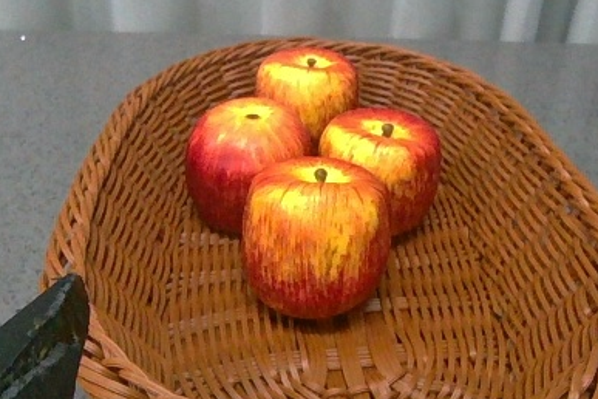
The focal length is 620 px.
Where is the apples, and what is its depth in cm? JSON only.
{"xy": [315, 237], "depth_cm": 25.2}
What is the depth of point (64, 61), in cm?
59.5
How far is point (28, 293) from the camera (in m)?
0.312
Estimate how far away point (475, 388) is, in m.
0.248
